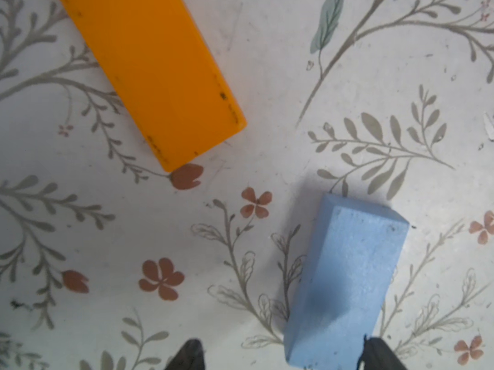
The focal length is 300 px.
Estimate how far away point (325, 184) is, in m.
0.115
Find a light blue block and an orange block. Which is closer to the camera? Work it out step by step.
Light blue block: at (345, 281), depth ≈ 10.8 cm
Orange block: at (147, 45), depth ≈ 8.6 cm
Compare the depths: 8.6 < 10.8
Closer: orange block
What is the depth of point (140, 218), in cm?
11.1
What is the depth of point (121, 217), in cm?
11.1
